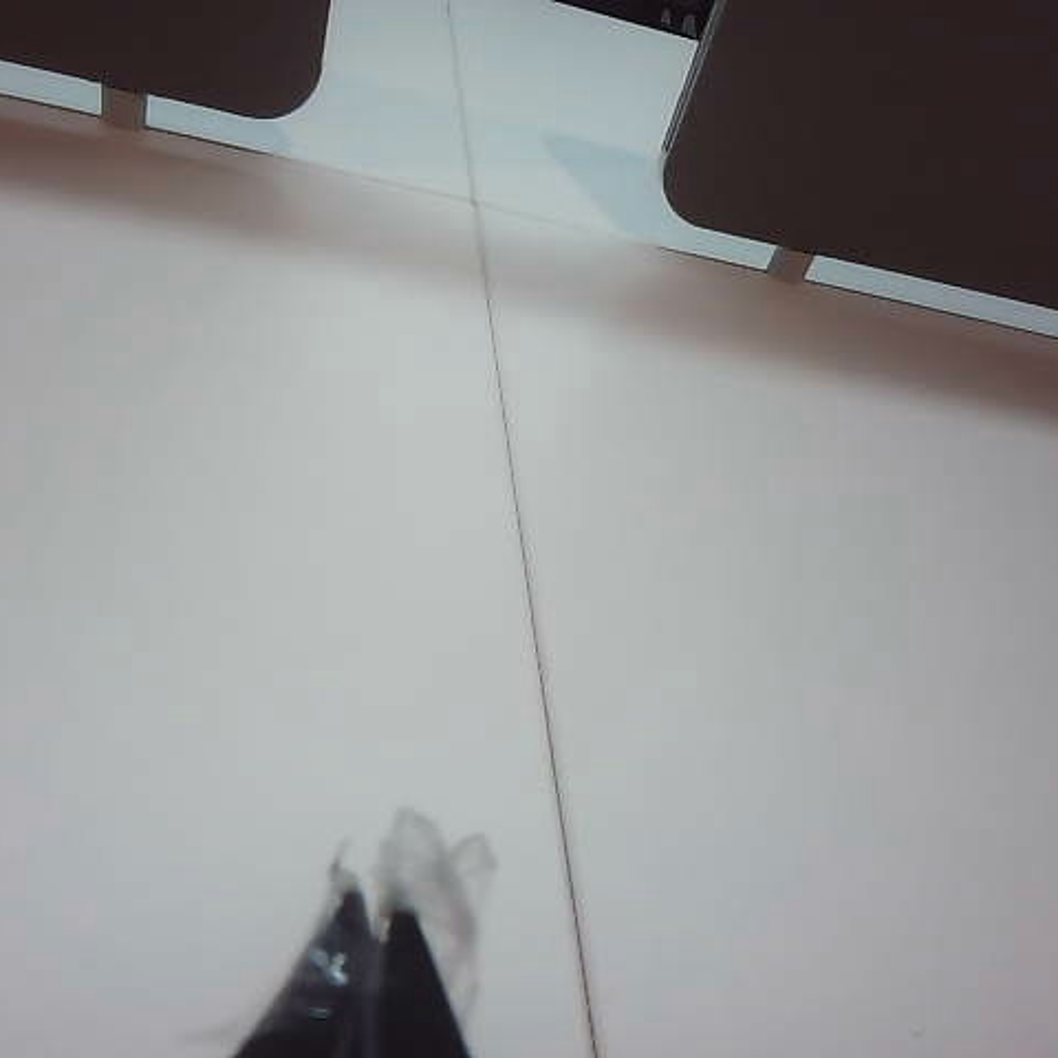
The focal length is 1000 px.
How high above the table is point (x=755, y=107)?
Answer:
approximately 0.090 m
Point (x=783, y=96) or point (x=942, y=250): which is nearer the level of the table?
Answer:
point (x=942, y=250)
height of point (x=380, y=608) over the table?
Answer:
approximately 0.000 m
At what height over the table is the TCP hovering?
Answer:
approximately 0.117 m
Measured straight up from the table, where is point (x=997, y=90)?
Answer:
approximately 0.130 m
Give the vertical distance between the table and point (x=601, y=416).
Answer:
approximately 0.000 m
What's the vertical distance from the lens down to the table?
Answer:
approximately 0.205 m
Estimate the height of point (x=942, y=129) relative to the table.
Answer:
approximately 0.104 m
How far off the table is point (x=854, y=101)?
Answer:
approximately 0.106 m
